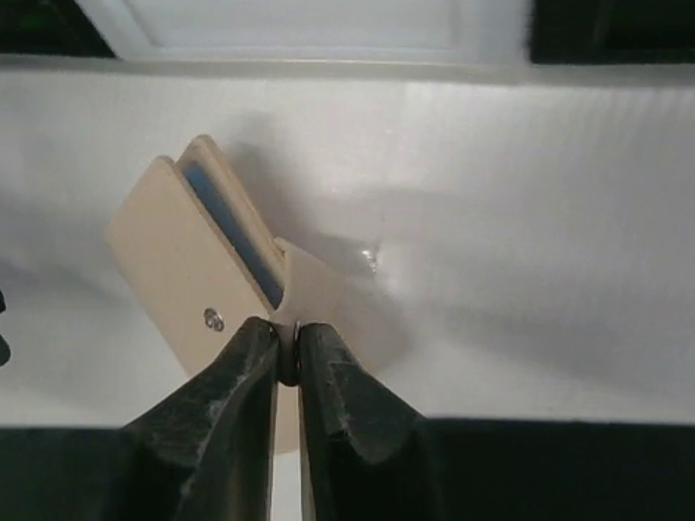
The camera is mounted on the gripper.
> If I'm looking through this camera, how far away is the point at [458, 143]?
Around 18cm.
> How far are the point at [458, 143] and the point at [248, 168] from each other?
Around 7cm.
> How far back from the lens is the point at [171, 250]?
Around 19cm.
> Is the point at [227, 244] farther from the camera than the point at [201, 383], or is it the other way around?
The point at [227, 244].
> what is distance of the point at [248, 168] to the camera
Around 21cm.
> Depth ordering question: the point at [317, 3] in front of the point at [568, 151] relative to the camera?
Yes.
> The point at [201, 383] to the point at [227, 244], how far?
Around 8cm.
